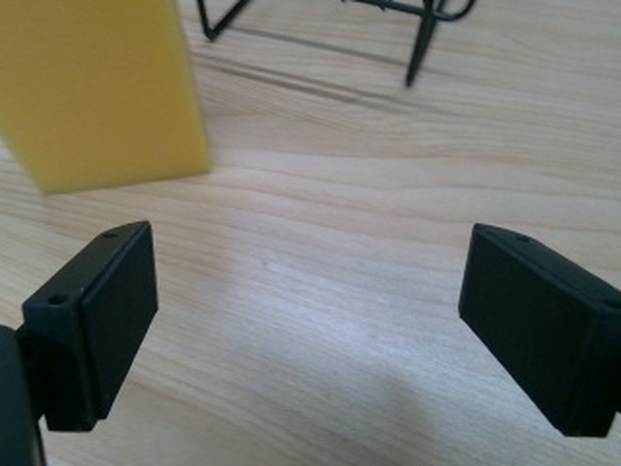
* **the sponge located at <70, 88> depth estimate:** 12.5 cm
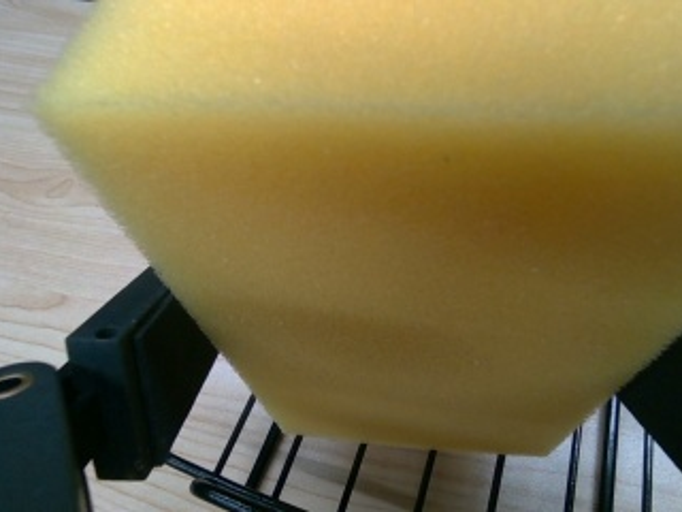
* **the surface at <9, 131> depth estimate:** 28.7 cm
